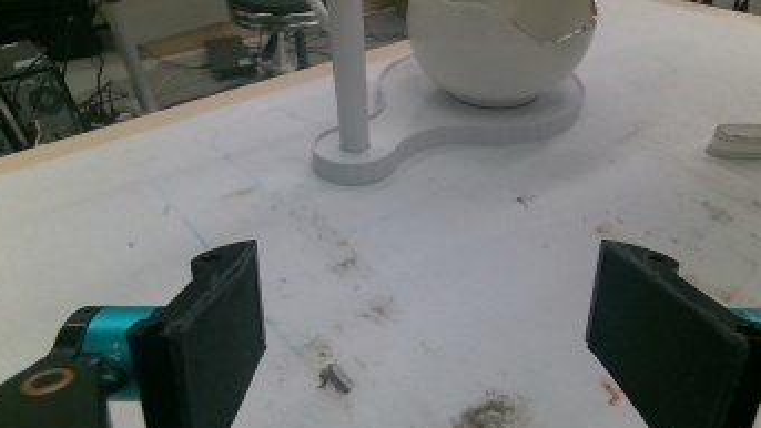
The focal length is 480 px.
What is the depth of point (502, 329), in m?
0.225
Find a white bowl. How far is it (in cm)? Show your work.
Position in the image: (500, 49)
Edges: (415, 53), (584, 53)
Size in the image = 584 - 415 = 169 px
Actual size ~ 11.8 cm
Depth = focal length * actual size / size in the image = 480 * 11.8 / 169 = 33.5 cm
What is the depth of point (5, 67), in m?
1.350
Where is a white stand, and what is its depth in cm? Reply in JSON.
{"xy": [420, 120], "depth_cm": 35.8}
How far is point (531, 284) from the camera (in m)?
0.247
